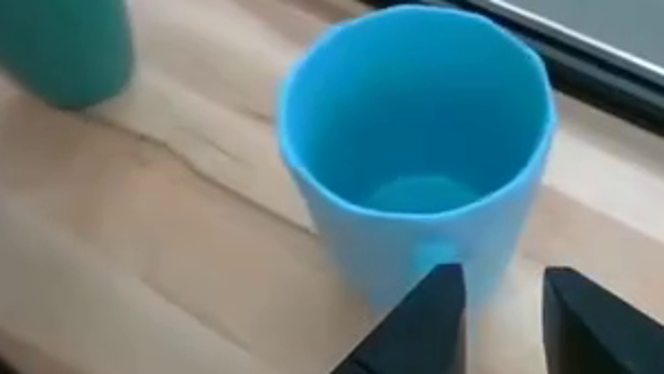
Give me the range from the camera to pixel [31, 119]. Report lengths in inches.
14.7 inches or so.

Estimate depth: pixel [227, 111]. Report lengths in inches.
Close to 14.2 inches.

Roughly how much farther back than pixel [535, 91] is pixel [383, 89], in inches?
Roughly 1.6 inches farther from the camera.

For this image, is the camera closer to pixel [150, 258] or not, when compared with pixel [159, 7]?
Yep

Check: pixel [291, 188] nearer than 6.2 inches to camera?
Nope

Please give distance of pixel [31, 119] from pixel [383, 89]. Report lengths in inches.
It's about 7.6 inches.

